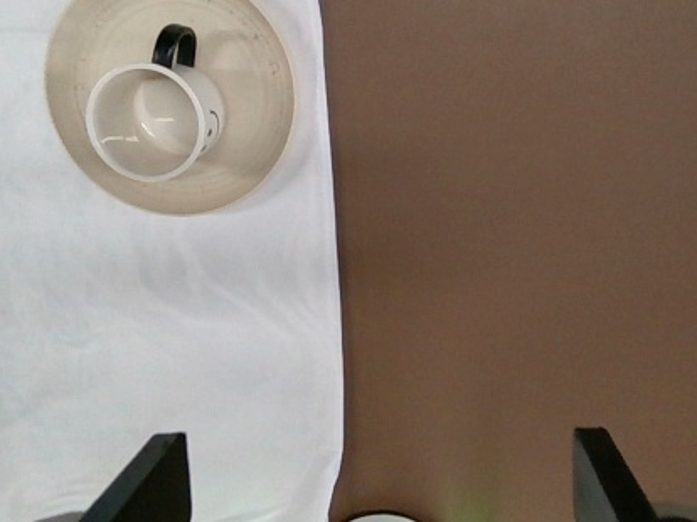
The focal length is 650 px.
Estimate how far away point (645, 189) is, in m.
0.634
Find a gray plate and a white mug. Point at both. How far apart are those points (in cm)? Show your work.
Gray plate: pixel (244, 159), depth ~ 61.1 cm
White mug: pixel (150, 123), depth ~ 60.2 cm
Difference across the image ~ 9.1 cm
Depth difference = 61.1 - 60.2 = 0.9 cm
Total distance = sqrt(difference across the image**2 + depth difference**2) = sqrt(9.1**2 + 0.9**2) = 9.1 cm
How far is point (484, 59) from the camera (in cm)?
60.4
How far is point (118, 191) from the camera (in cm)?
61.0
